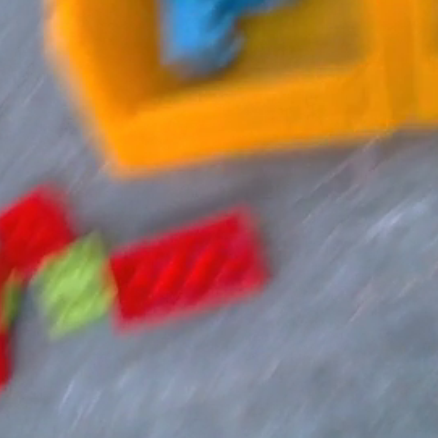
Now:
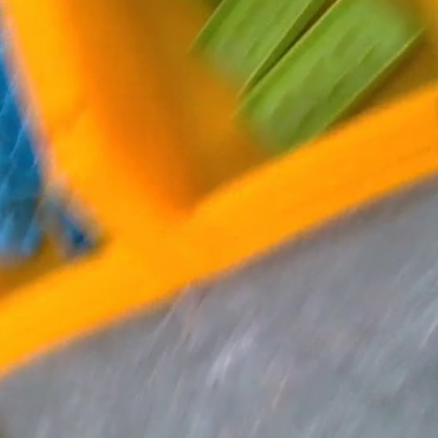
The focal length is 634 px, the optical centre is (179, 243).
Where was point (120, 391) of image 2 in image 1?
[265, 226]
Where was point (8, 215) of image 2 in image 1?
[219, 17]
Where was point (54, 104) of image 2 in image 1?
out of view
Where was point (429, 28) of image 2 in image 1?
out of view
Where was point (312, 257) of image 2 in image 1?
out of view
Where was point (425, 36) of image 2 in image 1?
out of view
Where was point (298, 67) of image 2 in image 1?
out of view
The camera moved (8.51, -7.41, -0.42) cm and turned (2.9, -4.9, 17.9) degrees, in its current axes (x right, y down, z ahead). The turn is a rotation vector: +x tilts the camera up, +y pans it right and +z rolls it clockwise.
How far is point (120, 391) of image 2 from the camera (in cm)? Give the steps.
Match in image 1: (265, 226)
Lens distortion: small
Without the rotation = (265, 226) rotated by (-2.9, 4.9, -17.9) degrees = (315, 223)
Shift in x = 315 - 120 = 195 px
Pixels from centre = 315 - 179 = 136 px
Depth = (focal length * move right - pixels from centre * move ahead) / shift = (634 * 8.51 - 136 * (-0.42)) / 195 = (5395.34 - (-57.12)) / 195 = 5452.46 / 195 = 28.0 cm
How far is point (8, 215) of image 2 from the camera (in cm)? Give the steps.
Match in image 1: (219, 17)
Lens distortion: small
Without the rotation = (219, 17) rotated by (-2.9, 4.9, -17.9) degrees = (206, 42)
Shift in x = 206 - 8 = 198 px
Pixels from centre = 206 - 179 = 27 px
Depth = (focal length * move right - pixels from centre * move ahead) / shift = (634 * 8.51 - 27 * (-0.42)) / 198 = (5395.34 - (-11.34)) / 198 = 5406.68 / 198 = 27.3 cm
